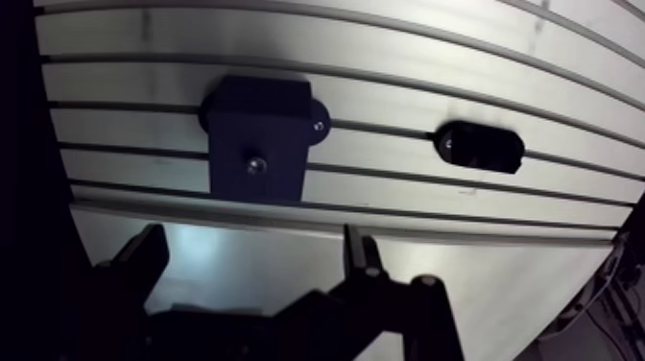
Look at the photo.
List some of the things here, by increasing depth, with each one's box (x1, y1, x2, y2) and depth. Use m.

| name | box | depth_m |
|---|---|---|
| black plastic bracket | [199, 76, 331, 203] | 0.258 |
| black plastic bracket | [433, 120, 525, 174] | 0.332 |

